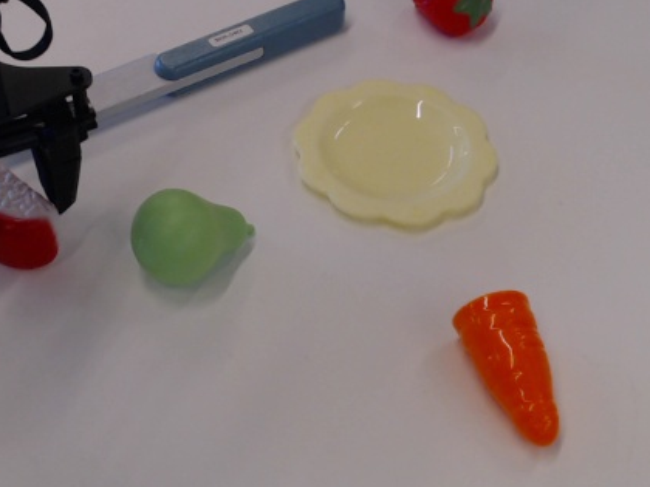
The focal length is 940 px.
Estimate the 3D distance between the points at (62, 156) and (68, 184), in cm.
1.9
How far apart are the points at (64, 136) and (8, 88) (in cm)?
3.0
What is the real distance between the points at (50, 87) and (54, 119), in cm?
1.5
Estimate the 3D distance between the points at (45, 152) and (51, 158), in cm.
0.5
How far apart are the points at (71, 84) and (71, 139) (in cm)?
2.4
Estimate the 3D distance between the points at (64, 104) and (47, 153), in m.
0.022
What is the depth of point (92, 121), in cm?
40.7
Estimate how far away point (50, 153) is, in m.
0.397
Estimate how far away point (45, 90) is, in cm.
38.7
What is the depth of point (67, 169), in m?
0.408
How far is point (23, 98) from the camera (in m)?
0.384
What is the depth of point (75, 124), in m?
0.395
